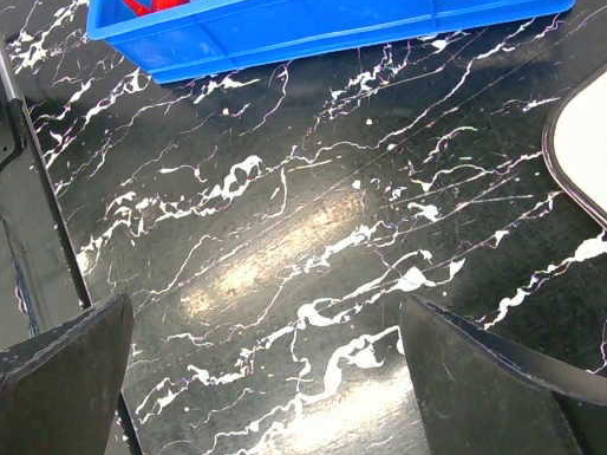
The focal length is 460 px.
**From the tips of the fingers, how far forward along the approach axis is the blue divided bin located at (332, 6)? Use a full sentence.**
The approach depth from the fingertips to the blue divided bin is about 24.3 cm.

**How far is the blue divided bin laterally from where the fingertips are? Use a full sentence.**
The left-right offset of the blue divided bin with respect to the end effector is 4.5 cm to the right.

